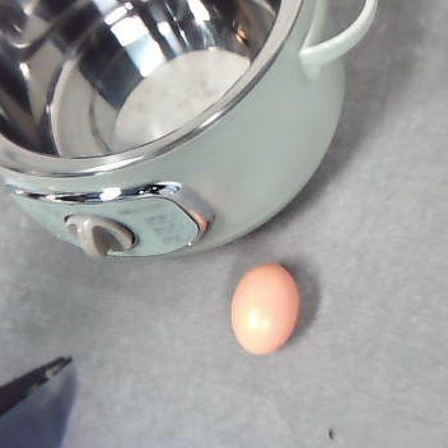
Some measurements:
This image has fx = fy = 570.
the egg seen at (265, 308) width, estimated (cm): 4
